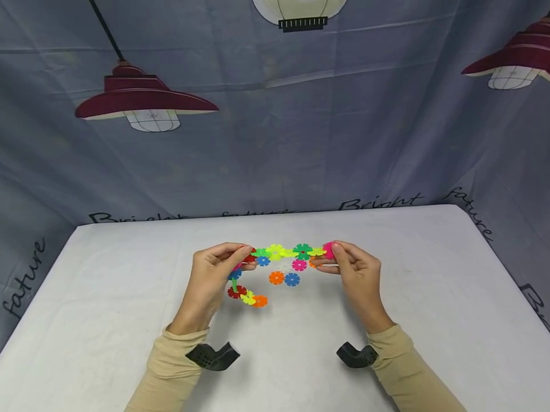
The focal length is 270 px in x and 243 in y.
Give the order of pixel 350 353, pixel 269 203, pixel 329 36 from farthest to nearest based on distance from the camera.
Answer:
pixel 269 203, pixel 350 353, pixel 329 36

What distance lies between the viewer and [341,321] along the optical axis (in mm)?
511

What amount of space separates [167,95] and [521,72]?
60.1cm

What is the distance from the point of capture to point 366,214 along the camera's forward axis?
702mm

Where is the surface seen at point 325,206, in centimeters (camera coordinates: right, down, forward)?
(13.0, 0.2, 67.9)

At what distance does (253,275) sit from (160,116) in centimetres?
38.2

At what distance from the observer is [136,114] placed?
0.433m

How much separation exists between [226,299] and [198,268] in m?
0.164

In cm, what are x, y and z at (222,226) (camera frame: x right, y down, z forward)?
(-13.1, 5.7, 69.6)

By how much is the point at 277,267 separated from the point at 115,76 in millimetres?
462

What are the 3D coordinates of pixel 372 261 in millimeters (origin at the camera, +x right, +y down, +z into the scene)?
(149, 94, 400)

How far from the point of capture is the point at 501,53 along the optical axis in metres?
0.422

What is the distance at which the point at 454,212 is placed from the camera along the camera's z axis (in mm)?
684

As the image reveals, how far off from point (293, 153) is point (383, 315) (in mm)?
344

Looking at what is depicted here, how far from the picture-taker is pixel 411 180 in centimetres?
63.8

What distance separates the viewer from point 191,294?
39.8cm

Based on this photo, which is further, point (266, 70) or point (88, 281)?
point (88, 281)

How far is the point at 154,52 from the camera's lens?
356mm

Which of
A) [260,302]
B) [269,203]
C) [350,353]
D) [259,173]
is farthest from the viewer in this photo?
[269,203]

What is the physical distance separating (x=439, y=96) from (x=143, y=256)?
0.714 meters

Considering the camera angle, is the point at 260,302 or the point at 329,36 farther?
the point at 260,302

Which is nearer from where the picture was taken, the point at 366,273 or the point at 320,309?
the point at 366,273

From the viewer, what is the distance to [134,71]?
37.9cm
